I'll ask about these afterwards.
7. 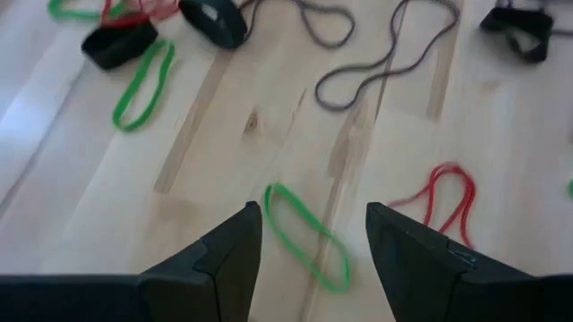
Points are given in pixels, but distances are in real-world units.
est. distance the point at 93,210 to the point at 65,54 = 5.2 inches
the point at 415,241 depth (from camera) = 2.9 inches
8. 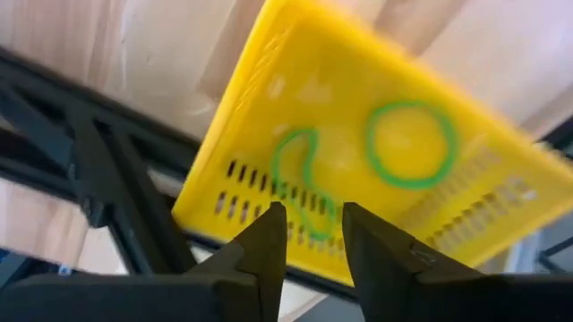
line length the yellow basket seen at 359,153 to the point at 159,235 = 4.7 inches
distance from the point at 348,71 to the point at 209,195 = 3.9 inches
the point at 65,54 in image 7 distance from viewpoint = 8.9 inches
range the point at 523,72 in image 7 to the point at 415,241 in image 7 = 8.7 inches
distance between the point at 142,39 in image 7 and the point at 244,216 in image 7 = 7.7 inches
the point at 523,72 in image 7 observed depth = 8.5 inches
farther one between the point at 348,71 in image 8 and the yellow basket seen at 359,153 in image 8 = the yellow basket seen at 359,153 in image 8
